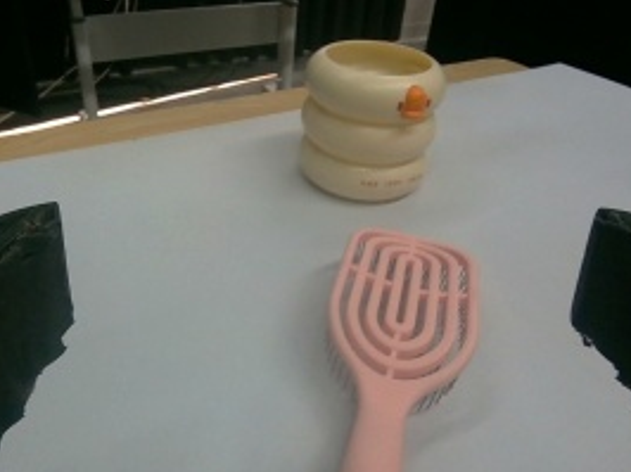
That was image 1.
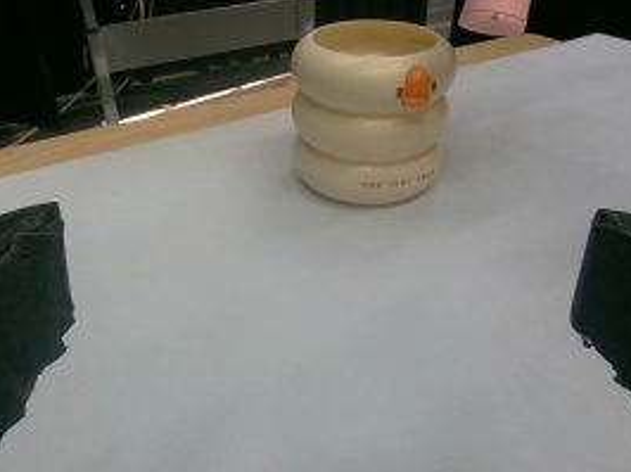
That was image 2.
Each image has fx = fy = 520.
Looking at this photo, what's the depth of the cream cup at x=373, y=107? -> approx. 29.6 centimeters
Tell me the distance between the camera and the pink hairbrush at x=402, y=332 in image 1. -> approx. 24.6 centimeters
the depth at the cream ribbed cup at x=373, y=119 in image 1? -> approx. 35.1 centimeters
